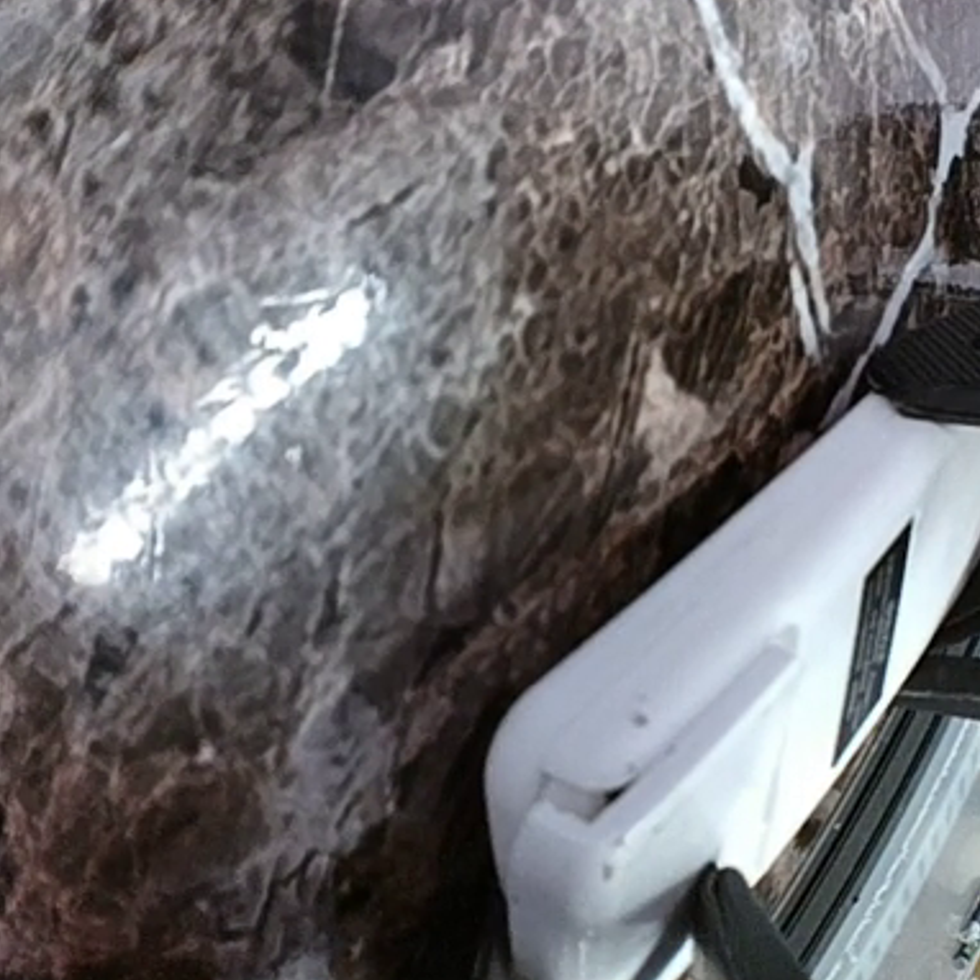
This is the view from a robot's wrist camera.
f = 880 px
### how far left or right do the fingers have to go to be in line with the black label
Looks like 0.036 m right.

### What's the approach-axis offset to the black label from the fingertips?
Looks like 0.030 m.

